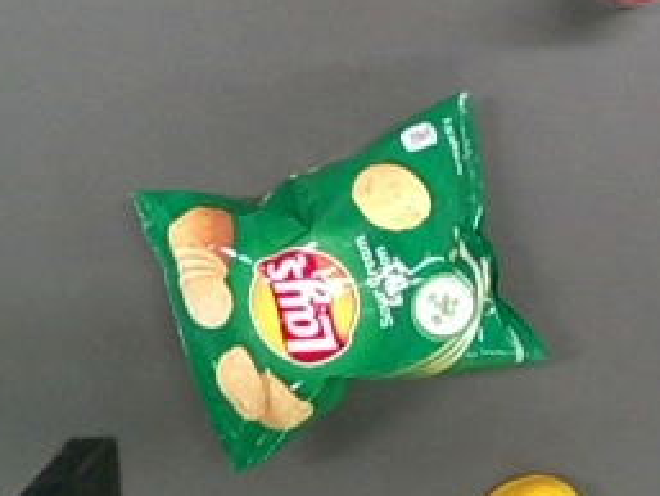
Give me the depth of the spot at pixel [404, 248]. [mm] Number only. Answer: 544
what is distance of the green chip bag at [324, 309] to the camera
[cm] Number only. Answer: 54.5
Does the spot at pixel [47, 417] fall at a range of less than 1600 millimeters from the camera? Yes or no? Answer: Yes
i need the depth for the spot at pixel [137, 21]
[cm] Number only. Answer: 60.8
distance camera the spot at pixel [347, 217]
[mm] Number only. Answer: 545
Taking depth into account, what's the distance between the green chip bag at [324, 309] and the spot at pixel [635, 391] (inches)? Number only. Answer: 8.3
